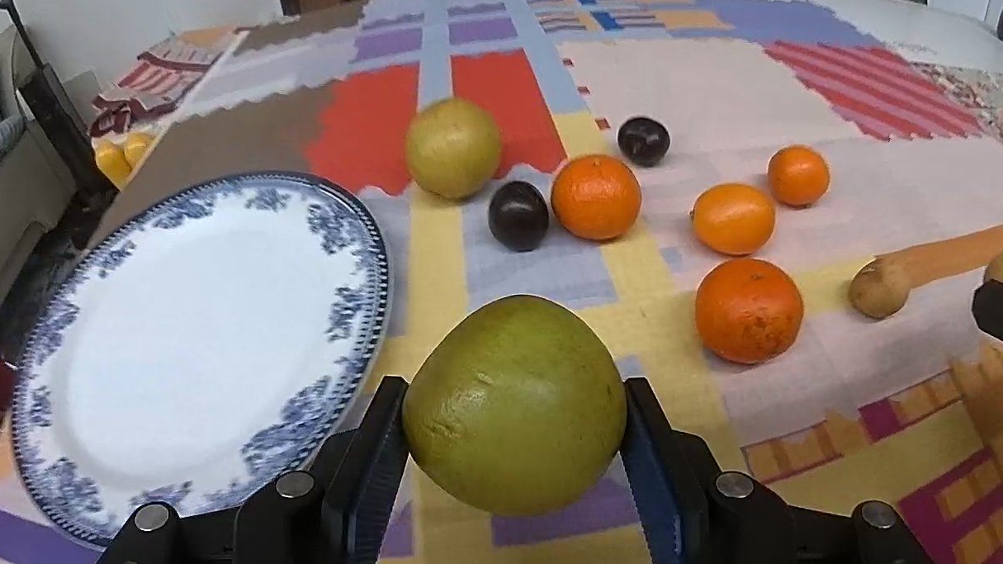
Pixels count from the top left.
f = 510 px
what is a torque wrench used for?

It tightens a bolt or nut to a set torque.

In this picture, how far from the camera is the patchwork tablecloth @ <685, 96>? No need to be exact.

32cm

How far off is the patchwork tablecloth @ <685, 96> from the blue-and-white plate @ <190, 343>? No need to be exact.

33cm

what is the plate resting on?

The plate is on the patchwork tablecloth.

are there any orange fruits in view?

Yes, there are several orange fruits on the cloth.

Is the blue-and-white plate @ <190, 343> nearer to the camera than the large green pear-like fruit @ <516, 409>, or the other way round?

the large green pear-like fruit

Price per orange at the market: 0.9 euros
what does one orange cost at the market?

One orange costs 0.9 euros.

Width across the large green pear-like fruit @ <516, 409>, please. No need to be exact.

4cm

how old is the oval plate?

Can't tell from a photo.

